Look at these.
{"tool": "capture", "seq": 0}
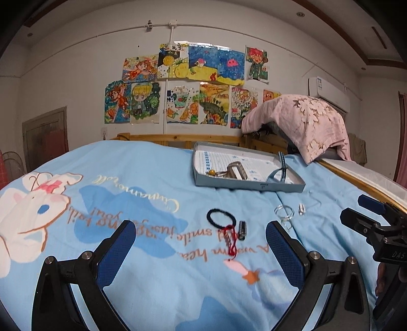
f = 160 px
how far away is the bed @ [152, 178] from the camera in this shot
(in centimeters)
36.7

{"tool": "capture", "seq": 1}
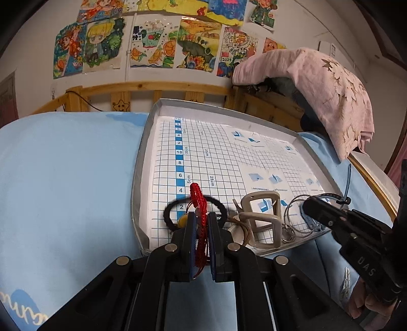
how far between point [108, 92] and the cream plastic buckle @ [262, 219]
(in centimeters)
97.5

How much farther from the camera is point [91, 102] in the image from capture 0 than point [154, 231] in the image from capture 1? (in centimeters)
88.4

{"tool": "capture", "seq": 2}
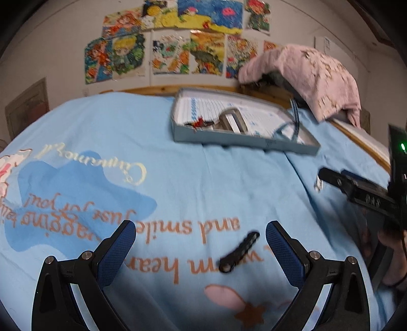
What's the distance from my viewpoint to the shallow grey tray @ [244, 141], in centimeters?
27.6

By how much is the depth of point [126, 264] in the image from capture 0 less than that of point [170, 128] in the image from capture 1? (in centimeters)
9.1

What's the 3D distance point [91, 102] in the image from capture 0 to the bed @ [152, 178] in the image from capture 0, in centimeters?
126.4

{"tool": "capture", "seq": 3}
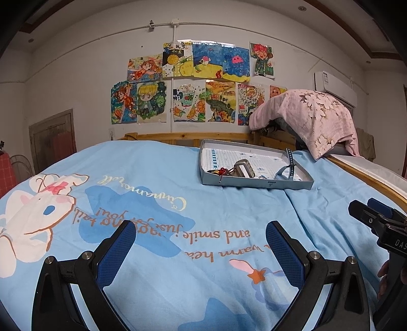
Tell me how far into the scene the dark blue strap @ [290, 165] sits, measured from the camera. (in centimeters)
37.9

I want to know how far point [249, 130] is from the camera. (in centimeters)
130.5

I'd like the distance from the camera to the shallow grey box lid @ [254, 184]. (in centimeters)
38.8

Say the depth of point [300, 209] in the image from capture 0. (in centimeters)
32.2

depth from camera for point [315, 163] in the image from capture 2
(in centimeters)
26.6

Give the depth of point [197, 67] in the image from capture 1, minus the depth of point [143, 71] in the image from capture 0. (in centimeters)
-22.2

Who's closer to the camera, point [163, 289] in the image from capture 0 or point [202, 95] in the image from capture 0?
point [163, 289] in the image from capture 0

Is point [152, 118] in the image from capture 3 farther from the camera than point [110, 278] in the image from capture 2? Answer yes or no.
yes

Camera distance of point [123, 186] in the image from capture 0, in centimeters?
29.7

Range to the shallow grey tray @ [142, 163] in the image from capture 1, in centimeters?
15.8

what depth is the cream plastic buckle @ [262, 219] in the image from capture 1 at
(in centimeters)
11.5

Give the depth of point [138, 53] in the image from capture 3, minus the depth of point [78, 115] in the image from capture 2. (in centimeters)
72.2

